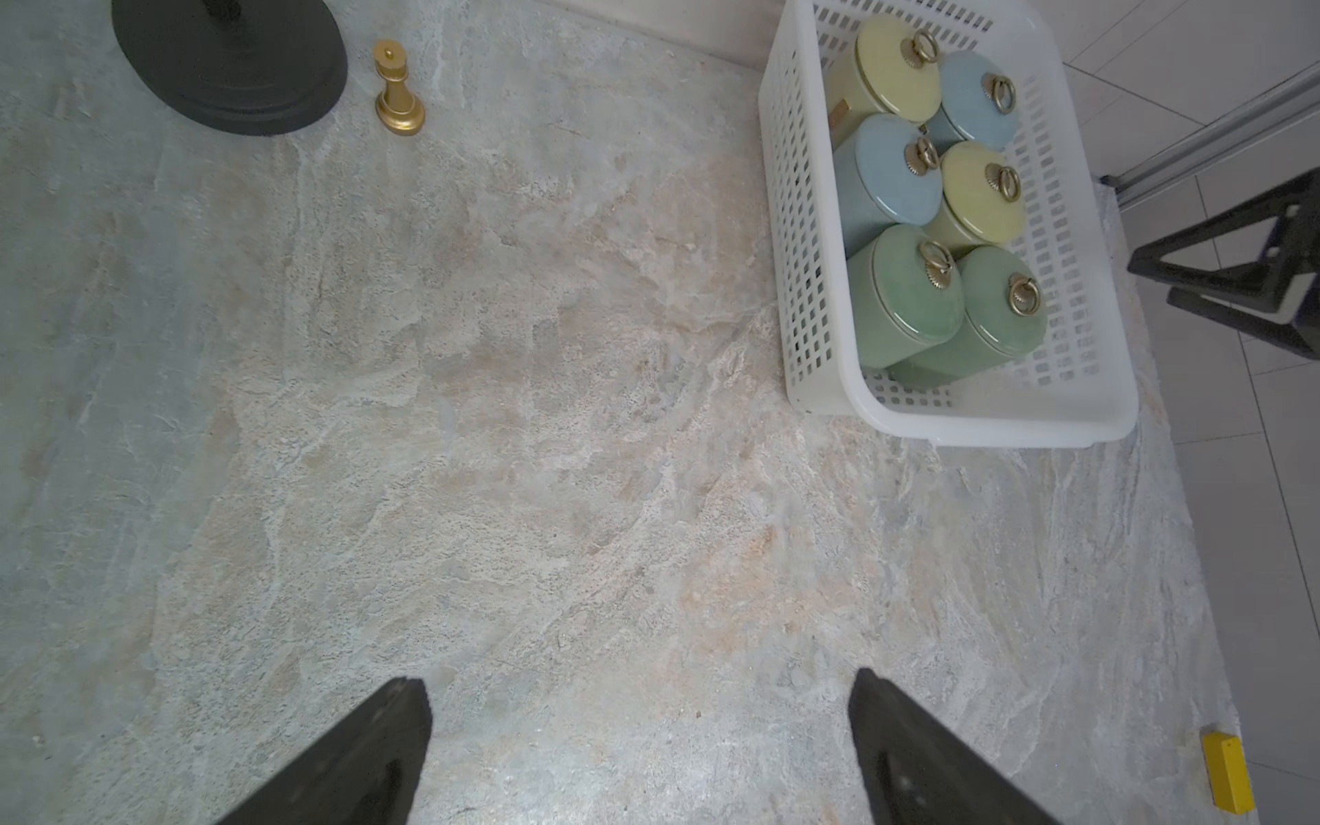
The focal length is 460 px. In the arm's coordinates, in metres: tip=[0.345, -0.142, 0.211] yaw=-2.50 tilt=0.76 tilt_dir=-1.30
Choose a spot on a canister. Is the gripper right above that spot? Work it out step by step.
Canister: pixel (905, 284)
Where the gripper would land: (535, 595)
Gap right in the picture: about 0.215 m
Gap up in the picture: about 0.181 m
Picture right, in the arm's axes = (cos(yaw), sin(yaw)) = (cos(-2.50), sin(-2.50)) = (-0.801, -0.598)
Picture up, in the arm's axes = (-sin(yaw), cos(yaw)) = (0.598, -0.801)
Move = gap right * picture right + gap up * picture up = 0.215 * (-0.801, -0.598) + 0.181 * (0.598, -0.801) = (-0.064, -0.274) m
Goal = tip + move = (0.345, -0.142) + (-0.064, -0.274) = (0.281, -0.416) m
Length of the move = sqrt((-0.064)^2 + (-0.274)^2) = 0.281 m
Lined up (within 0.02 m)? 0.281 >= 0.02, so no
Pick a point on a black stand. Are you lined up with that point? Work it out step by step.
Black stand: pixel (245, 64)
Where the gripper would land: (535, 595)
Gap right in the picture: about -0.180 m
Gap up in the picture: about 0.278 m
Picture right, in the arm's axes = (cos(yaw), sin(yaw)) = (cos(-2.50), sin(-2.50)) = (-0.801, -0.598)
Picture up, in the arm's axes = (-sin(yaw), cos(yaw)) = (0.598, -0.801)
Move = gap right * picture right + gap up * picture up = -0.180 * (-0.801, -0.598) + 0.278 * (0.598, -0.801) = (0.310, -0.115) m
Goal = tip + move = (0.345, -0.142) + (0.310, -0.115) = (0.655, -0.257) m
Length of the move = sqrt(0.310^2 + (-0.115)^2) = 0.331 m
Lined up (within 0.02 m)? 0.331 >= 0.02, so no
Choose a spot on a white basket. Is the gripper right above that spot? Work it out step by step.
White basket: pixel (1056, 399)
Where the gripper would land: (535, 595)
Gap right in the picture: about 0.403 m
Gap up in the picture: about 0.135 m
Picture right, in the arm's axes = (cos(yaw), sin(yaw)) = (cos(-2.50), sin(-2.50)) = (-0.801, -0.598)
Picture up, in the arm's axes = (-sin(yaw), cos(yaw)) = (0.598, -0.801)
Move = gap right * picture right + gap up * picture up = 0.403 * (-0.801, -0.598) + 0.135 * (0.598, -0.801) = (-0.242, -0.349) m
Goal = tip + move = (0.345, -0.142) + (-0.242, -0.349) = (0.103, -0.491) m
Length of the move = sqrt((-0.242)^2 + (-0.349)^2) = 0.425 m
Lined up (within 0.02 m)? 0.425 >= 0.02, so no
